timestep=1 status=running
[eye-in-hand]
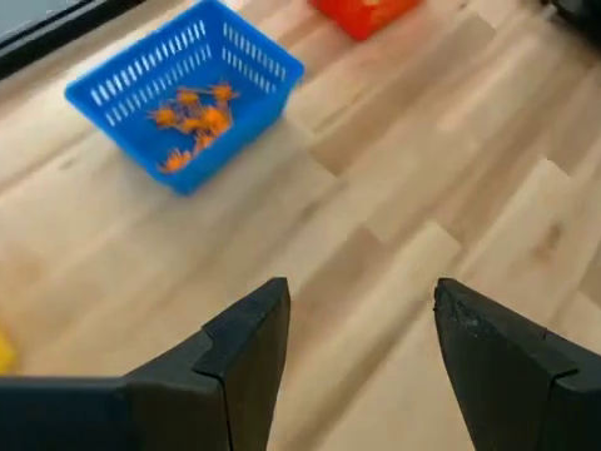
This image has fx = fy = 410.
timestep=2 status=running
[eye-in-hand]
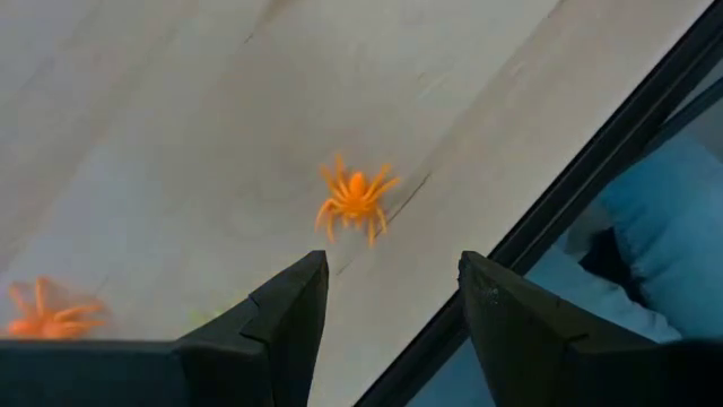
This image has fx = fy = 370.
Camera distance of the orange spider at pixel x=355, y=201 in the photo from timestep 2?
Close to 136 mm.

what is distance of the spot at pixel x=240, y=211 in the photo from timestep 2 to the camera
It's about 128 mm away.

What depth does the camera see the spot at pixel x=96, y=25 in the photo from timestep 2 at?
103 mm or so.

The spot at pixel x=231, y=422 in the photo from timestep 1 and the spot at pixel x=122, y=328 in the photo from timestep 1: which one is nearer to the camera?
The spot at pixel x=231, y=422 in the photo from timestep 1 is closer.

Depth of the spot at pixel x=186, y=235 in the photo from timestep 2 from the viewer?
Roughly 127 mm.

